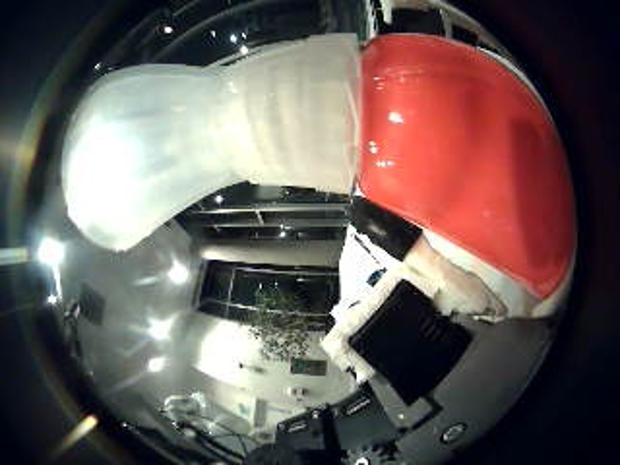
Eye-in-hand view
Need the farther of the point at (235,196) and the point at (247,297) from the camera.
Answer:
The point at (235,196).
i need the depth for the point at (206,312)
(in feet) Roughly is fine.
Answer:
~11ft.
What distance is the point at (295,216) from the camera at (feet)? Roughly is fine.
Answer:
~11ft.
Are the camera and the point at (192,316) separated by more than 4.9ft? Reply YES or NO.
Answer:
YES.
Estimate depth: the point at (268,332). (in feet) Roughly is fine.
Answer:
~7ft.
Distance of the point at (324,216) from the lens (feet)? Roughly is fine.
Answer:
~11ft.
